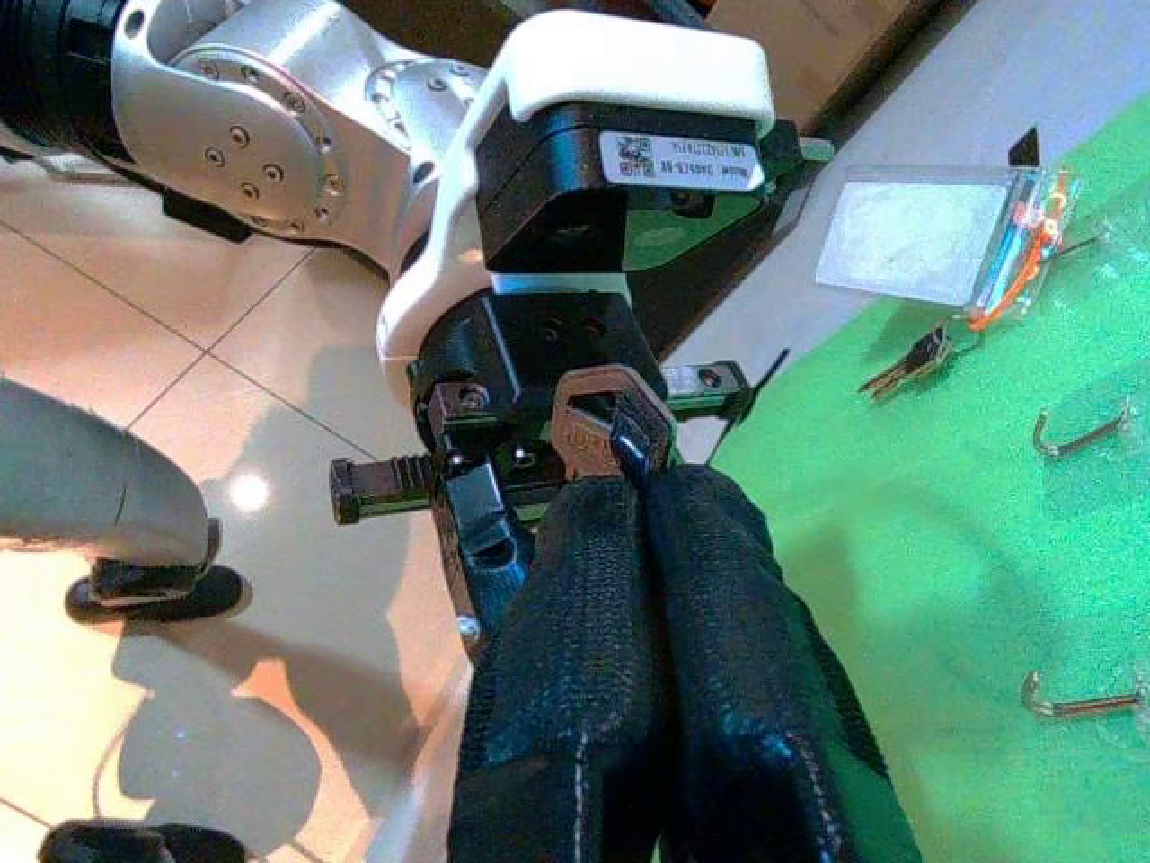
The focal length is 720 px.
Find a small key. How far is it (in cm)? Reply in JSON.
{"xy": [931, 349], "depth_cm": 32.3}
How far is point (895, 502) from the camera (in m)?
0.303
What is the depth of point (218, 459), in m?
0.875
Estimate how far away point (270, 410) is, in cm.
92.5
